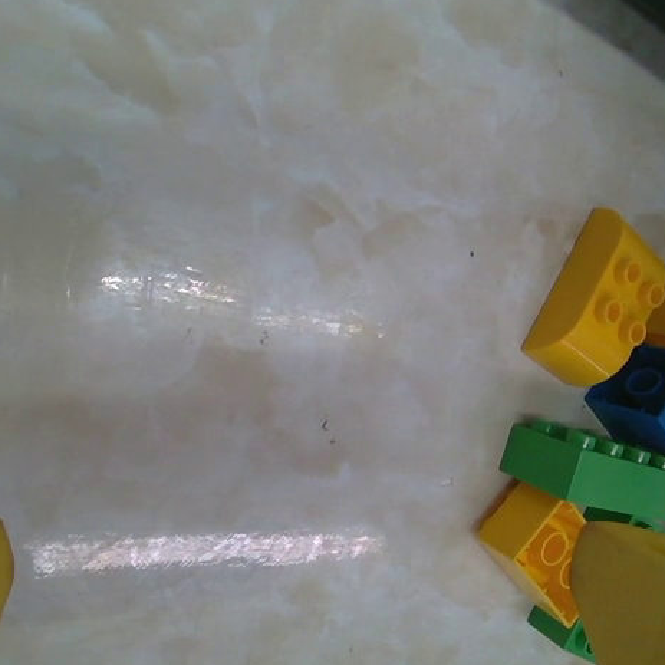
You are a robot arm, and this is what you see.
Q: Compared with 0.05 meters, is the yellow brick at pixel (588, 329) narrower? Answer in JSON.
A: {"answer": true}
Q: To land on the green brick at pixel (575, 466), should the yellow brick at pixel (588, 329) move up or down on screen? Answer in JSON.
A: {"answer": "down"}
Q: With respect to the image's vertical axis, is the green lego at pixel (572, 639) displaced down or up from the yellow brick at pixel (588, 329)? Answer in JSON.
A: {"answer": "down"}
